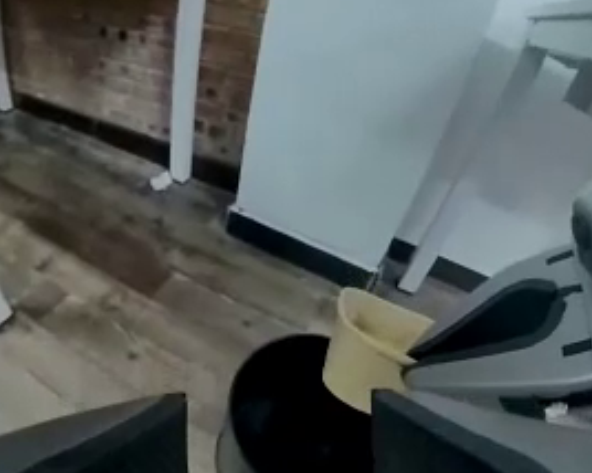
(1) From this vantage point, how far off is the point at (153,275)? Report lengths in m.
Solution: 0.780 metres
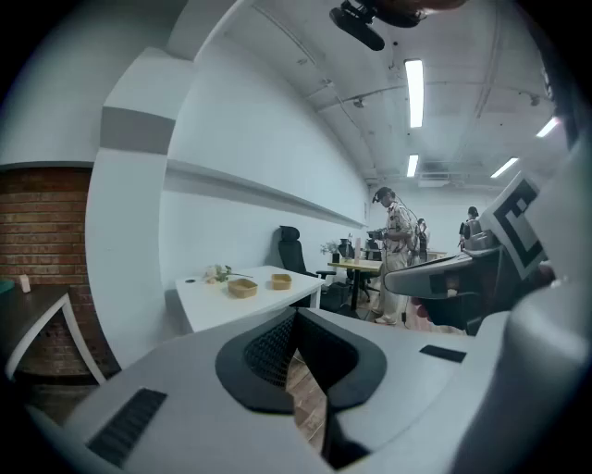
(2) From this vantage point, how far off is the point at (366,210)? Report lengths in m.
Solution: 4.411 metres
